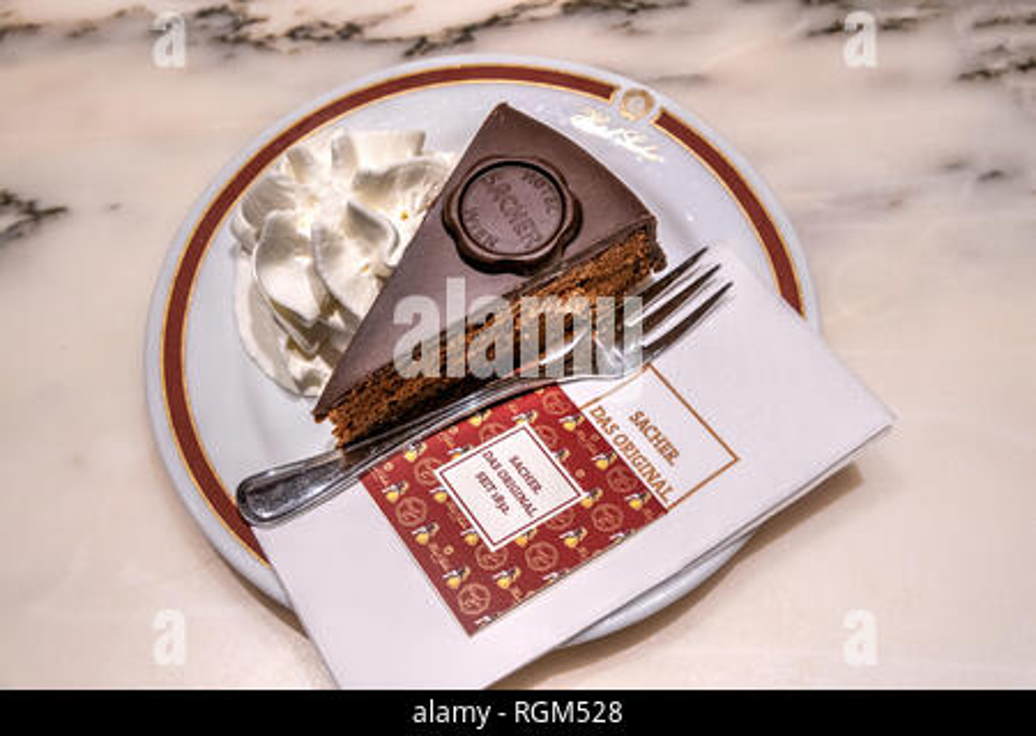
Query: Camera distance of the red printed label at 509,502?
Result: 34.1 cm
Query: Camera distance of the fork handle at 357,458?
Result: 34.9 cm
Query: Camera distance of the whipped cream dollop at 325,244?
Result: 36.1 cm
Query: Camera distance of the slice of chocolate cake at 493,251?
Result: 35.7 cm
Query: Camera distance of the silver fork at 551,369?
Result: 36.7 cm
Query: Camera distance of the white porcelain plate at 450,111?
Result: 40.8 cm
